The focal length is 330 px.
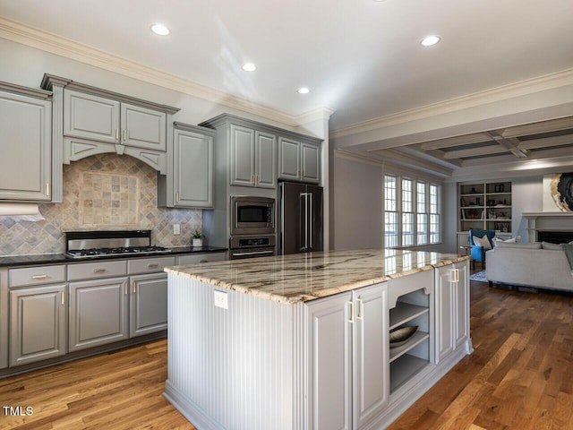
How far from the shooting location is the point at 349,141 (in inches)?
225

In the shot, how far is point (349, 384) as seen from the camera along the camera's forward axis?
64.0 inches

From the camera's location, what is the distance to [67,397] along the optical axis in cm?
222

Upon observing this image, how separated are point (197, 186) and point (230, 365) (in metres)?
2.46

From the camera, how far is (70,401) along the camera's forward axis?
216 centimetres

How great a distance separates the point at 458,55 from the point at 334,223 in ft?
11.5

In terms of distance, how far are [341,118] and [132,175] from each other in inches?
126

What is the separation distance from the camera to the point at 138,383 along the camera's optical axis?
240cm

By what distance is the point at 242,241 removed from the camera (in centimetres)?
387

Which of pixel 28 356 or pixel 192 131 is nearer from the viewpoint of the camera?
pixel 28 356

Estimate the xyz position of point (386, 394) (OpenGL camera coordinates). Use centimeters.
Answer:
(57, -103, -189)

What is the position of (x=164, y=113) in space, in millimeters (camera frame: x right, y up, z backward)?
(-1276, 1061, -3434)

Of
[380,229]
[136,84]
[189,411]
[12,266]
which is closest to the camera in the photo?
[189,411]

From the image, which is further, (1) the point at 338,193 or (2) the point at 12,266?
(1) the point at 338,193

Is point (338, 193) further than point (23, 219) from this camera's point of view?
Yes

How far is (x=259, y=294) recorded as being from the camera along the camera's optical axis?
146 cm

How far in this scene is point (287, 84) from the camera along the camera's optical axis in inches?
154

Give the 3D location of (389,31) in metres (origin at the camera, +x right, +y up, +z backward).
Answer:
(0.89, 1.57, -2.82)

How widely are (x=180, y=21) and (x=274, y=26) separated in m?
0.77

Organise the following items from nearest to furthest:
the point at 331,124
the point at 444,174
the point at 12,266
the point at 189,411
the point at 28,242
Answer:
the point at 189,411 → the point at 12,266 → the point at 28,242 → the point at 331,124 → the point at 444,174

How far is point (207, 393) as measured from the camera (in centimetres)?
183

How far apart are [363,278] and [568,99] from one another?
3.57 metres

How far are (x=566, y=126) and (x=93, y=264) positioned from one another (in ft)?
22.2
